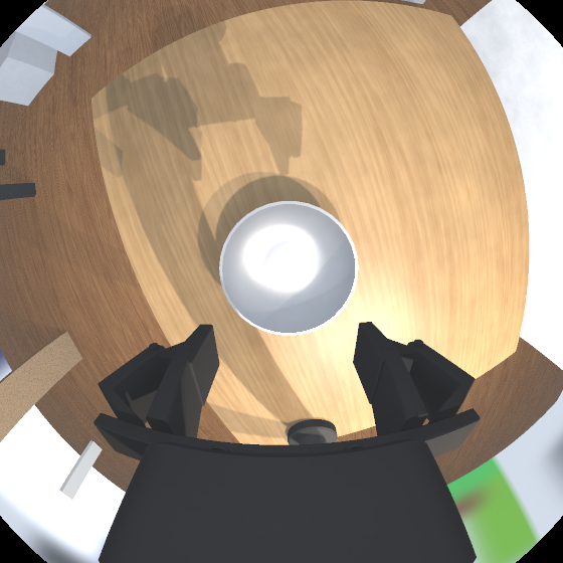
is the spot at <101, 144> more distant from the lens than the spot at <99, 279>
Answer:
no
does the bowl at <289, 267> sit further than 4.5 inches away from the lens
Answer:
yes
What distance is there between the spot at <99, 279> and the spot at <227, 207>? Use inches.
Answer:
around 47.1 inches
